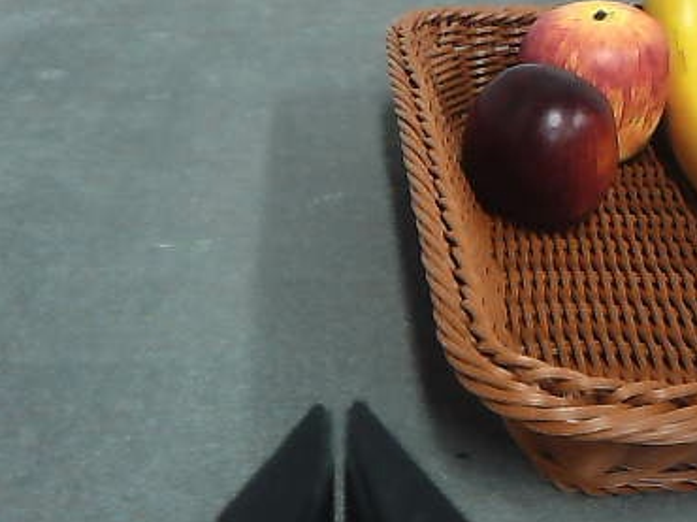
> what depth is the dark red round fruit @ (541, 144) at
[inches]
13.0 in from the camera.
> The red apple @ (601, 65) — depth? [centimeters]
Estimated at 36.4 cm.
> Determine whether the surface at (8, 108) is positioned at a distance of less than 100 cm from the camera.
Yes
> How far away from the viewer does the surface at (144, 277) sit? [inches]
Looks like 13.7 in.
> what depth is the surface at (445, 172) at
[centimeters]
Depth: 30.2 cm.
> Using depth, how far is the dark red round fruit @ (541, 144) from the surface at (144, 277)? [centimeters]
Roughly 16.7 cm.
